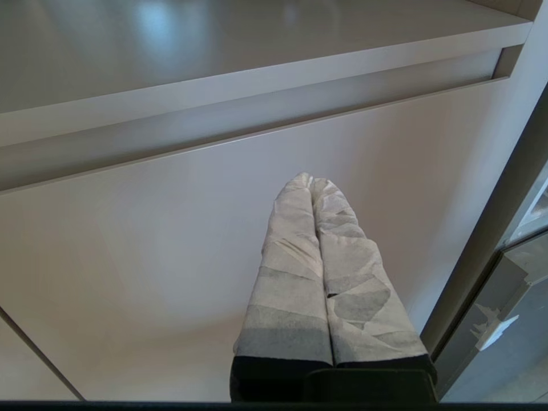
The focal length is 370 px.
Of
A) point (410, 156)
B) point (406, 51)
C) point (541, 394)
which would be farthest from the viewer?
point (541, 394)

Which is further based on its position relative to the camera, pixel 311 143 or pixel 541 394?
pixel 541 394

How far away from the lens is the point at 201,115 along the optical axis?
9.84 inches

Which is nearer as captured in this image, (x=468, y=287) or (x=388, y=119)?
(x=388, y=119)

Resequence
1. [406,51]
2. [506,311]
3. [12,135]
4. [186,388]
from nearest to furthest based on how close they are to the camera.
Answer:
1. [12,135]
2. [406,51]
3. [186,388]
4. [506,311]

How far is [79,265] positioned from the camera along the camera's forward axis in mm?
274

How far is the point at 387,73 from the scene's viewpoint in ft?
0.967

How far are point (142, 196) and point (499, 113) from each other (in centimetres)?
35.8

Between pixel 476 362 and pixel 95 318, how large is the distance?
696 mm

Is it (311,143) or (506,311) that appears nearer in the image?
(311,143)

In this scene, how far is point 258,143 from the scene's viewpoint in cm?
27.5

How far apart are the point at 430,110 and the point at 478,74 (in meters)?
0.064

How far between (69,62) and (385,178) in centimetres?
27.9

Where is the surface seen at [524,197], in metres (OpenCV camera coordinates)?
(0.337, -0.010, 0.499)

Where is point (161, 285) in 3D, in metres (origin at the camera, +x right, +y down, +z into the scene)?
(-0.098, 0.070, 0.324)

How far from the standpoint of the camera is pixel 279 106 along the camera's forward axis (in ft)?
0.890

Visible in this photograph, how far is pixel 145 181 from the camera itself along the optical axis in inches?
10.01

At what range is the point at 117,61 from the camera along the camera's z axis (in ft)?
0.799

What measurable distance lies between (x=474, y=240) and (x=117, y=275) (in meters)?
0.528

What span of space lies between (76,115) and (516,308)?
24.86 inches

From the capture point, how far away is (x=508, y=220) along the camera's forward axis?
0.531 m

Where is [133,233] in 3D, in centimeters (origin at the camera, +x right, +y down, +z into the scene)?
(-10.4, 2.1, 27.7)

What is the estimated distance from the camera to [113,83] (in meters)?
0.219
